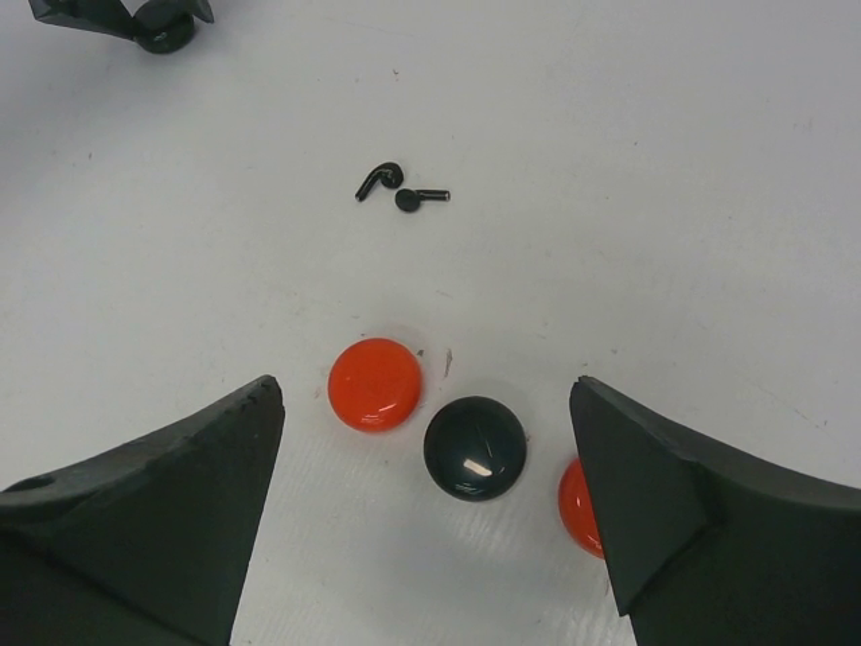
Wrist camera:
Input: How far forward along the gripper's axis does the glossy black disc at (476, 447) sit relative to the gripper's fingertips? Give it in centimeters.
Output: 3.0 centimeters along the approach axis.
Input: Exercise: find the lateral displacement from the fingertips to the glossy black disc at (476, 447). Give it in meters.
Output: It's 0.022 meters to the right.
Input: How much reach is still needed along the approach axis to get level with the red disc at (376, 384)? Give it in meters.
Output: Estimated 0.062 meters.
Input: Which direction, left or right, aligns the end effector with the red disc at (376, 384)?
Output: For the red disc at (376, 384), it's left.
